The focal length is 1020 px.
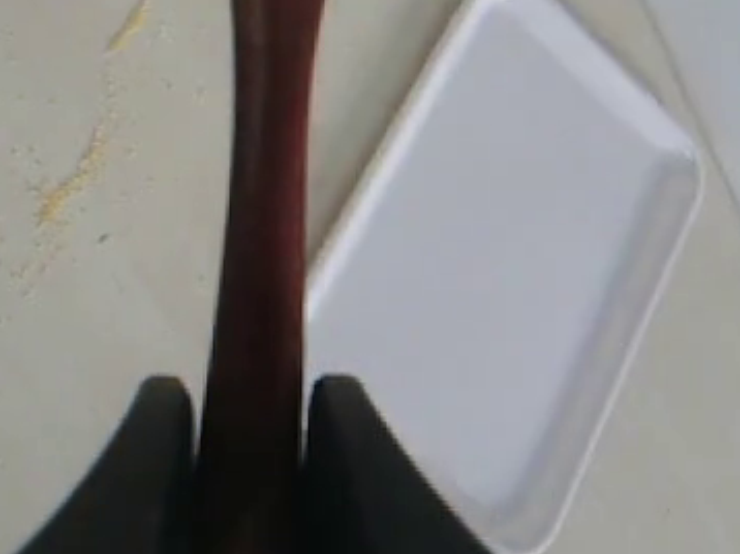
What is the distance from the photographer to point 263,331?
10.8cm

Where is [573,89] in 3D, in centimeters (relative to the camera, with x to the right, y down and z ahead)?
(11.1, -10.3, 57.0)

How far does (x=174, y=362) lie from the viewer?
0.442 m

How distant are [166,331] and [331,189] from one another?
106mm

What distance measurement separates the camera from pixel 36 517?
1.344 ft

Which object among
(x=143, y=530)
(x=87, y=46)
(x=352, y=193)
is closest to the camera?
(x=143, y=530)

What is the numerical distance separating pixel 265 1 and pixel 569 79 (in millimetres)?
482

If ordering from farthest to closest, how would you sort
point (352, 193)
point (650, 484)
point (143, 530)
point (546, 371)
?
point (650, 484) → point (546, 371) → point (352, 193) → point (143, 530)

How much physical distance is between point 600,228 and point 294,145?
1.614 feet

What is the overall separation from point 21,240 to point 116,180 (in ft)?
0.157

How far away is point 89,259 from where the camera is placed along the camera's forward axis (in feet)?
1.372

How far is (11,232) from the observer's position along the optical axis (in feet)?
1.309

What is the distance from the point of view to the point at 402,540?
3.35 inches

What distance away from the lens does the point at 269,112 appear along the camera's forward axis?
4.28 inches

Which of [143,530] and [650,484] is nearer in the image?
[143,530]

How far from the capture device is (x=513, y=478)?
55.0cm

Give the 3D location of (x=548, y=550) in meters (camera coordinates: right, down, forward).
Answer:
(0.091, 0.141, 0.566)

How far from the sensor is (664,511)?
2.018 ft

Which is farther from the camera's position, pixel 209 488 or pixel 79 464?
pixel 79 464

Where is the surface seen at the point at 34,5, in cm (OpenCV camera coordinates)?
(-13.8, -11.1, 40.0)

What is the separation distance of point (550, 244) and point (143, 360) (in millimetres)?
238

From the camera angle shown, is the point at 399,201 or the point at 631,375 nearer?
the point at 399,201
